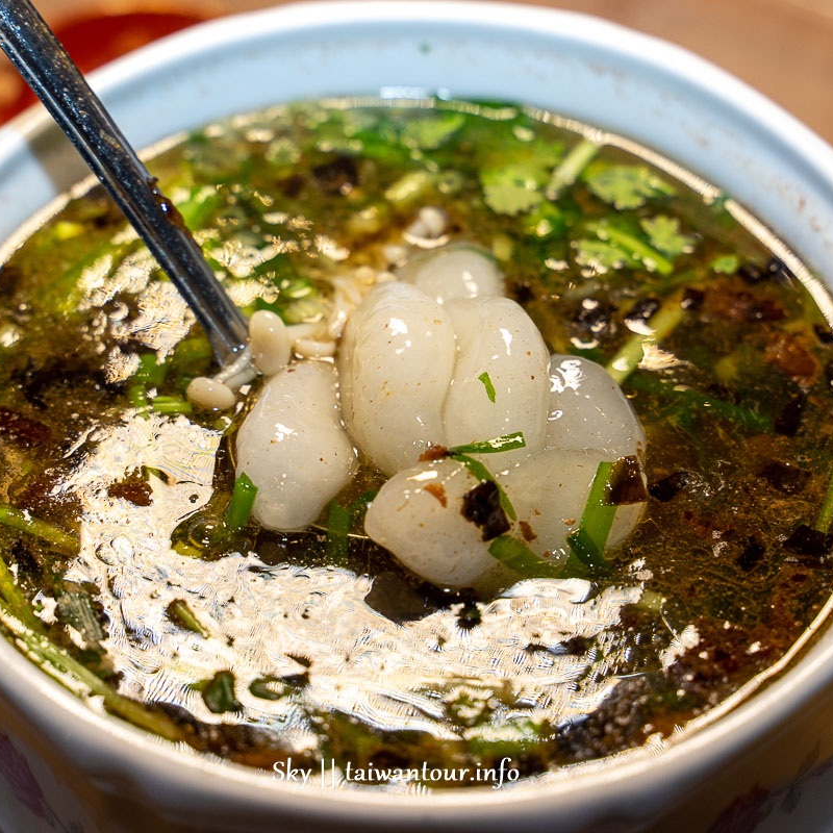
Measured from the camera, the cilantro leaf seen at (626, 185) is 38 cm away.
The camera is separated from the white round dumpling seen at (395, 374) by 31 cm.
Pixel (608, 186) lies at roughly 38 cm from the camera.
